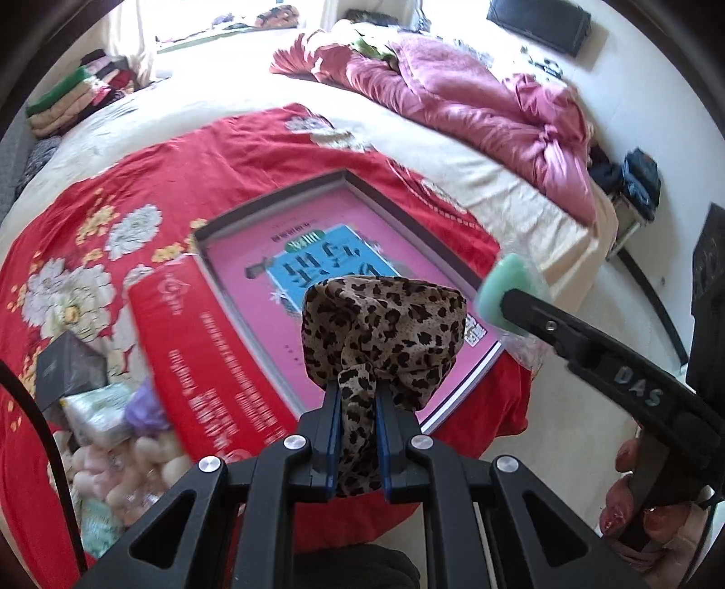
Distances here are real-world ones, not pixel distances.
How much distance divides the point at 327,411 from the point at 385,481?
0.035 m

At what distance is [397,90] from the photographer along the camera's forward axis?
572 mm

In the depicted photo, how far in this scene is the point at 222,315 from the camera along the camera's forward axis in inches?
6.68

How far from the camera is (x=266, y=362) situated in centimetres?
23.6

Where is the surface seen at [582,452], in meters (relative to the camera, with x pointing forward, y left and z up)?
(0.711, -0.845, -0.516)

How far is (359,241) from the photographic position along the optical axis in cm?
32.1

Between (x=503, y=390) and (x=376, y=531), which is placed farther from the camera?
(x=503, y=390)

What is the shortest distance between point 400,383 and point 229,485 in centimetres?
7.5

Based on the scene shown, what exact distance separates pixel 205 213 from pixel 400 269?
273mm

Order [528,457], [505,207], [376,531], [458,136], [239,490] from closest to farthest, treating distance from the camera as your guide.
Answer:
[239,490], [376,531], [505,207], [458,136], [528,457]

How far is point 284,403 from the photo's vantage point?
15.3 cm

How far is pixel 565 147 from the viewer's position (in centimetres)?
48.9

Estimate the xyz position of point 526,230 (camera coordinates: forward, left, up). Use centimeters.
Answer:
(40.7, -29.0, 15.2)

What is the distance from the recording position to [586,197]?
45.3cm

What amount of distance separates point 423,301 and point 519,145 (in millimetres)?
674

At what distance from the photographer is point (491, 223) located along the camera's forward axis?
39.1 cm

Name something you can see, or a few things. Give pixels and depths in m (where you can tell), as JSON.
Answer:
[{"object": "red lid", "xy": [212, 358], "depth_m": 0.153}, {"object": "dark small box", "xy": [68, 367]}, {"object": "sponge", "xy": [501, 291], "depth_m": 0.146}, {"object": "red floral cloth", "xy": [158, 181], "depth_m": 0.349}]

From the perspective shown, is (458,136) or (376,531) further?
(458,136)
